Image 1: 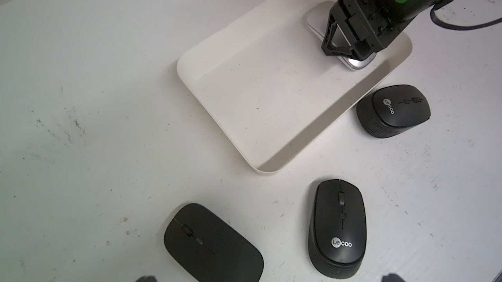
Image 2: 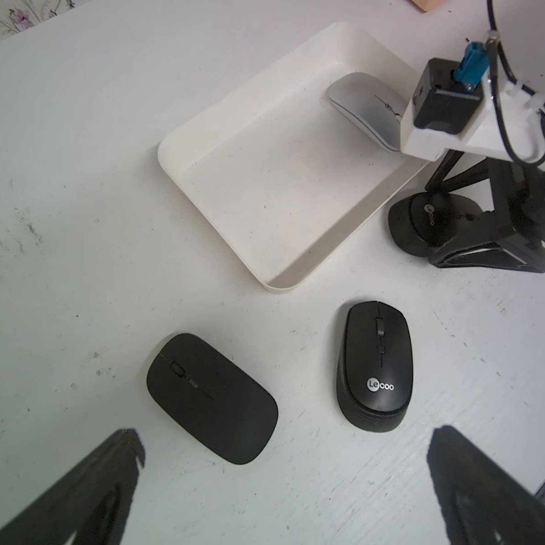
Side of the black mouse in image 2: right.
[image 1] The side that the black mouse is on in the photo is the right.
